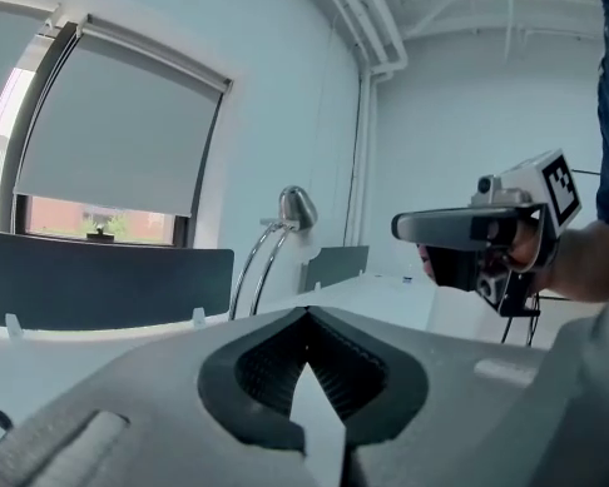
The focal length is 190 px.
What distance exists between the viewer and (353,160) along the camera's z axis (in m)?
1.446

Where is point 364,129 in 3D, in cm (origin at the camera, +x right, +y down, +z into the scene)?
(51.0, -96.8, 138.8)

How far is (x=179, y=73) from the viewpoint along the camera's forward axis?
0.526m

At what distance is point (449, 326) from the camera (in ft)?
4.128

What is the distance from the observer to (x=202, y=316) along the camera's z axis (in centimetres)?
58.2

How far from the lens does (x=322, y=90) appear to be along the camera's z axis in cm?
100.5

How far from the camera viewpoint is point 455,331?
1.230 meters

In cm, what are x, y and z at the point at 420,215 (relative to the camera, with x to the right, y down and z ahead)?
(8.8, -1.9, 12.9)

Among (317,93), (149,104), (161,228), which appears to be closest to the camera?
(149,104)

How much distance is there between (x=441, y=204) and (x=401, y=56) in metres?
1.402

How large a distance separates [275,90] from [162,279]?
0.935 meters

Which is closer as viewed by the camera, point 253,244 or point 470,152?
point 253,244

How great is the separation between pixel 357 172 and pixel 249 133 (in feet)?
3.321

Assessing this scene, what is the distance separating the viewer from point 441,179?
128.8cm

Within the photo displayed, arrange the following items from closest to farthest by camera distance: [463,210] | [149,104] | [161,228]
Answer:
[463,210], [149,104], [161,228]

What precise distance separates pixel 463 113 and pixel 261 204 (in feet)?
6.175

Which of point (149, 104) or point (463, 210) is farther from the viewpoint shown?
point (149, 104)

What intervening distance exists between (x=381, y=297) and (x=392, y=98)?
1853 millimetres

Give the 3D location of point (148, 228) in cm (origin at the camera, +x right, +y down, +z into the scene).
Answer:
(-69.8, -4.6, 71.6)

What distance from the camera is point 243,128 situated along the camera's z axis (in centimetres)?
67.5

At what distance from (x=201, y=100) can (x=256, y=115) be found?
27.3 cm

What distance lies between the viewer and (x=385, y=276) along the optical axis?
1549 mm

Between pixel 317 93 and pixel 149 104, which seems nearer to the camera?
pixel 149 104
